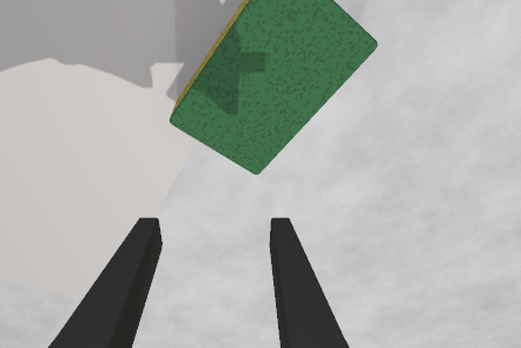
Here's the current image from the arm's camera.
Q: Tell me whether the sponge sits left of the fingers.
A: Nope.
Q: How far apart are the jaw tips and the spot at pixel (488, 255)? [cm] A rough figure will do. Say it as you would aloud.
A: Thirty-five centimetres.
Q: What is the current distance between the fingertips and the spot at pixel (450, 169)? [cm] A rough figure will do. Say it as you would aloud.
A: Twenty-four centimetres.
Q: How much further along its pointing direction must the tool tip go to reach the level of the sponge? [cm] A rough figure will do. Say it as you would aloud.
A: Nine centimetres.
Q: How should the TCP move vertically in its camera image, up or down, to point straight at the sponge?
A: Up.
